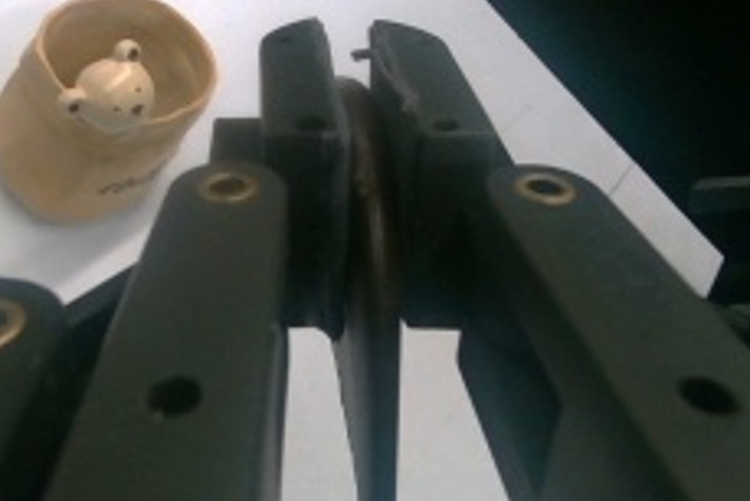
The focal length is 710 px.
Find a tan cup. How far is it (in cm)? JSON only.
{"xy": [80, 171], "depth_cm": 28.6}
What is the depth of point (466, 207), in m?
0.086
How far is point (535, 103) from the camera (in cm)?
57.9
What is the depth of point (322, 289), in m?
0.094
